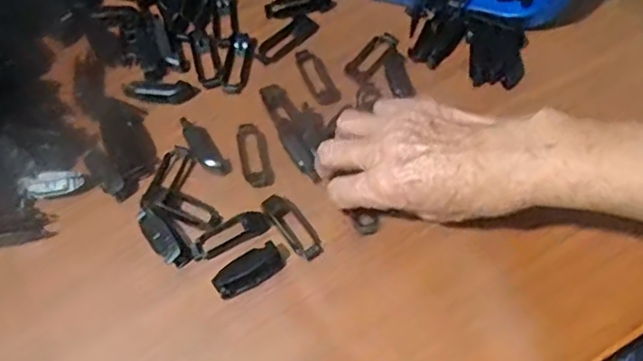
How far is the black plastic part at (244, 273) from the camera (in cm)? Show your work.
Edge pixels: (216, 291), (280, 251)
Actual size ≈ 5.1 cm
Apparent size = √((280 − 216)² + (291 − 251)²) = 75 px
Focal length ≈ 640 px
Distance = focal length × actual size ÷ apparent size = 640 × 5.1 ÷ 75 = 43.5 cm
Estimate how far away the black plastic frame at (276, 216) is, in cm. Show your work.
Edge pixels: (269, 197), (317, 256)
Actual size ≈ 5.3 cm
Apparent size = √((317 − 269)² + (256 − 197)²) = 76 px
Distance = focal length × actual size ÷ apparent size = 640 × 5.3 ÷ 76 = 44.6 cm
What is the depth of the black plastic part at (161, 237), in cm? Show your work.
Edge pixels: (144, 208), (183, 266)
Actual size ≈ 4.9 cm
Apparent size = √((183 − 144)² + (266 − 208)²) = 70 px
Distance = focal length × actual size ÷ apparent size = 640 × 4.9 ÷ 70 = 44.8 cm
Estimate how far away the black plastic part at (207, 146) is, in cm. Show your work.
Edge pixels: (181, 117), (221, 174)
Actual size ≈ 5.3 cm
Apparent size = √((221 − 181)² + (174 − 117)²) = 70 px
Distance = focal length × actual size ÷ apparent size = 640 × 5.3 ÷ 70 = 48.5 cm
